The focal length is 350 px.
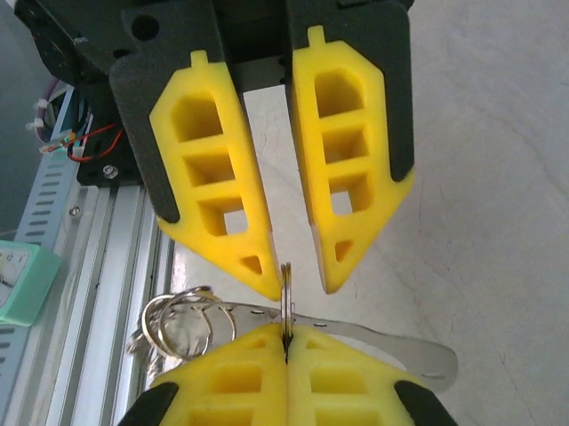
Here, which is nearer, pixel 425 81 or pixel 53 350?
pixel 53 350

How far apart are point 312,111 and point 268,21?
31 mm

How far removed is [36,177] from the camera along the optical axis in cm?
35.0

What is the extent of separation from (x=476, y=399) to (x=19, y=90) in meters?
0.551

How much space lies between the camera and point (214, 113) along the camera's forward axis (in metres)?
0.086

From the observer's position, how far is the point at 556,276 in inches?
11.13

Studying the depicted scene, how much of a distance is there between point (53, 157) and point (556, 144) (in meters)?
0.512

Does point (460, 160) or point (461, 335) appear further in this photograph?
point (460, 160)

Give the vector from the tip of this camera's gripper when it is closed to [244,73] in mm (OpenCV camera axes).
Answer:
(-13, -81, 21)

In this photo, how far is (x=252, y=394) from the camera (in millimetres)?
60

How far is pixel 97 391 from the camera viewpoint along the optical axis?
0.841ft

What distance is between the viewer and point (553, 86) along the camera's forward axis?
0.381 meters

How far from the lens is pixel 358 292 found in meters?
0.284

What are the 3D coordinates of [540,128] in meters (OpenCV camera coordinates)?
(0.267, -0.088, 0.355)

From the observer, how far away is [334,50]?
0.256 ft

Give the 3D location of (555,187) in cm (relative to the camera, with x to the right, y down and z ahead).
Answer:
(25.5, -2.5, 32.1)

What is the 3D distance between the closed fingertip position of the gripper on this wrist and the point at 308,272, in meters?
0.202

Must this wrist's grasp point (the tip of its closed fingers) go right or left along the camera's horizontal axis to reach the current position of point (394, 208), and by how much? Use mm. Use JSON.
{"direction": "right", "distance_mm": 27}

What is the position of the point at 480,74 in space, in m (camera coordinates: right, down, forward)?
(0.229, -0.160, 0.395)

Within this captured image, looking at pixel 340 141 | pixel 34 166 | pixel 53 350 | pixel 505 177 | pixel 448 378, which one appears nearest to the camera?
pixel 340 141

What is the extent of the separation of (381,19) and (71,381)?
30.8 cm

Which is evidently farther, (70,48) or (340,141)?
(70,48)

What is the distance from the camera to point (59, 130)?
0.383 m

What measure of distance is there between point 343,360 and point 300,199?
0.852 ft

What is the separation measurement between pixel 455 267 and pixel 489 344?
62 millimetres

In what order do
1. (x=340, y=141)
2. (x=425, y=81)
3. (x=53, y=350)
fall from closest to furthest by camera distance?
1. (x=340, y=141)
2. (x=53, y=350)
3. (x=425, y=81)

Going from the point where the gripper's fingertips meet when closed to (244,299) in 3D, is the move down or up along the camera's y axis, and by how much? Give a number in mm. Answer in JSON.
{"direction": "down", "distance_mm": 34}
